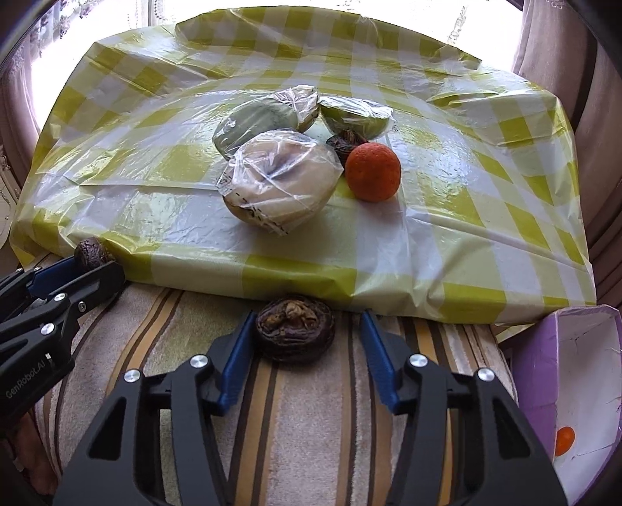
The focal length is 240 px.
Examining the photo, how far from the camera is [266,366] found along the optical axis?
0.333 ft

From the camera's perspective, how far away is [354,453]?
0.073 m

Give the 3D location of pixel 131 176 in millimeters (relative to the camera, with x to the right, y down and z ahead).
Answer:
(-158, -70, 159)

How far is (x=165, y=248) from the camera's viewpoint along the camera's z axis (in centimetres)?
12.2

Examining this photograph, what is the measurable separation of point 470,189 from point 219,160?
0.227 meters

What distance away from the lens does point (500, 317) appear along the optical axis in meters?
0.126

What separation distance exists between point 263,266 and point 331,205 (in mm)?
60

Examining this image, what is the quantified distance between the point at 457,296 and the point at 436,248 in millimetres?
34

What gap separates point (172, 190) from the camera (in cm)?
15.0

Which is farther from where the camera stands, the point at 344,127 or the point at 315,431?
the point at 344,127

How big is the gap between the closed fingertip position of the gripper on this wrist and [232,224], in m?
0.073

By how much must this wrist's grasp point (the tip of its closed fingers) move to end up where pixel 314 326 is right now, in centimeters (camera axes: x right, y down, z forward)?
(0.1, -0.5, -2.6)

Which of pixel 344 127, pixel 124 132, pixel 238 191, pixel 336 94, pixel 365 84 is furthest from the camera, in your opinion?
pixel 365 84

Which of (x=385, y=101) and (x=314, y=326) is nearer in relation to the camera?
(x=314, y=326)

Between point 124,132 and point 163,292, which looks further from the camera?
point 124,132

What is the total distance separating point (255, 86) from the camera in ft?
1.009

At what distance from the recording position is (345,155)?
159 mm

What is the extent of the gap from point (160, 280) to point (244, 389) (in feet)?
0.254

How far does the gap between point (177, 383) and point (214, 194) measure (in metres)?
0.124

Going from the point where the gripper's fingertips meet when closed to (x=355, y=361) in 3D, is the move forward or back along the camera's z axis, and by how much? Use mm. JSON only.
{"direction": "back", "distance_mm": 22}

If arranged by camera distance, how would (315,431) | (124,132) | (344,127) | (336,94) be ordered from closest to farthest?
(315,431) → (344,127) → (124,132) → (336,94)

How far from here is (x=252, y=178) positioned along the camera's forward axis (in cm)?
11.6

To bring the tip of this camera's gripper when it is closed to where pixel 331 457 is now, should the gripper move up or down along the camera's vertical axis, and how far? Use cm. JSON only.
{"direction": "down", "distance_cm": 4.5}

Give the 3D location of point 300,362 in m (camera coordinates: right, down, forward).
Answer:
(-0.004, 0.050, 0.104)

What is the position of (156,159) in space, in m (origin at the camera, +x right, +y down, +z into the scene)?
(-0.142, -0.089, 0.175)

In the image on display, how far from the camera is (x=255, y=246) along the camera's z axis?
5.03 inches
